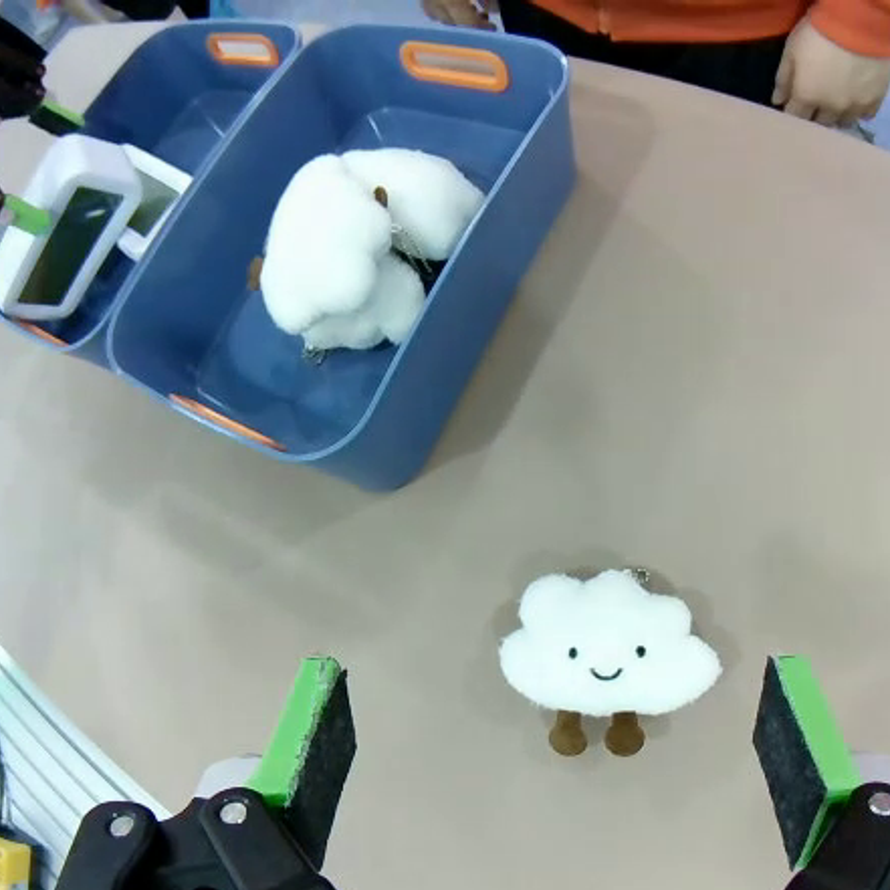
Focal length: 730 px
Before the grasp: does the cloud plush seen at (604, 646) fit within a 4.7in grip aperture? Yes.
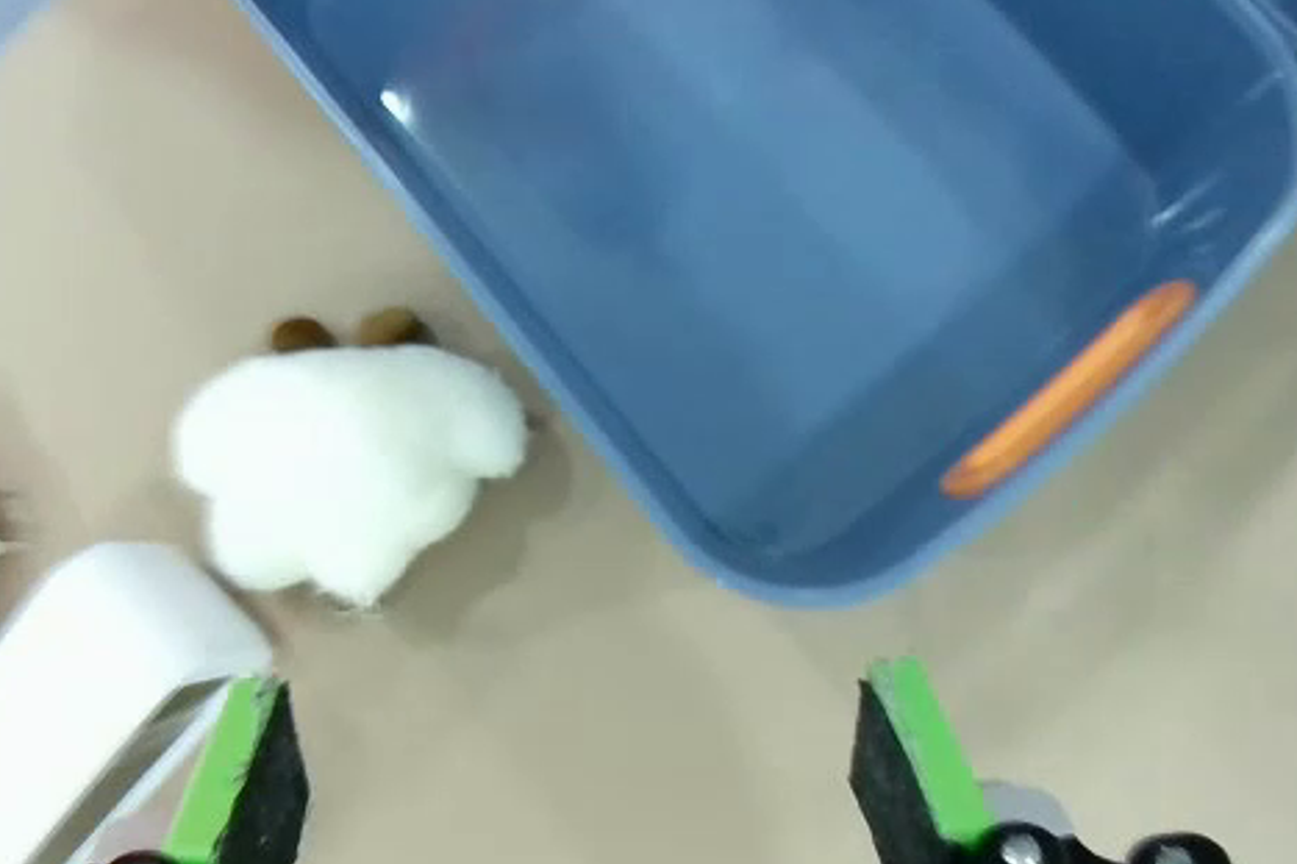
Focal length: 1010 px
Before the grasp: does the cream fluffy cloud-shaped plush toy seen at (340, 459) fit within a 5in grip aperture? Yes.
